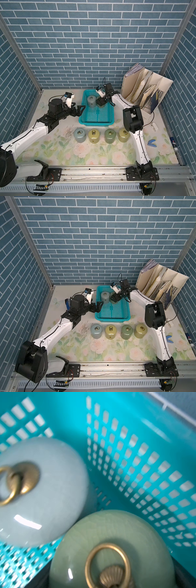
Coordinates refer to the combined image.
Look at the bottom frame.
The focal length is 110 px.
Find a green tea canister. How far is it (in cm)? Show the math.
Location: (111, 536)
Endpoints: (57, 549), (167, 549)
Apparent size = 167 - 57 = 110 px
Real size ~ 7.0 cm
Distance from the camera = focal length * real size / apparent size = 110 * 7.0 / 110 = 7.0 cm
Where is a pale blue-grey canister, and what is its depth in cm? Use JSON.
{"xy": [31, 493], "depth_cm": 7.2}
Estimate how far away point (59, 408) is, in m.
0.110
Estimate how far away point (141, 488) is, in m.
0.125
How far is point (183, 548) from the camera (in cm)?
13.5
